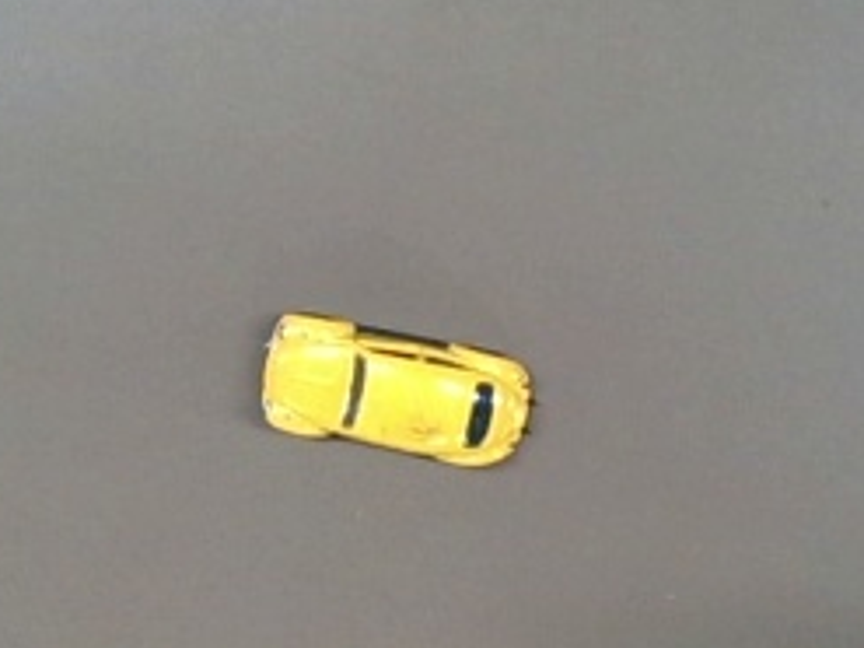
Teleop here, how wide is the yellow beetle car so I can set the jaws?
a. 0.045m
b. 0.026m
c. 0.135m
d. 0.078m

a

What's the end-to-end length of the yellow beetle car?
a. 0.157m
b. 0.066m
c. 0.242m
d. 0.102m

d

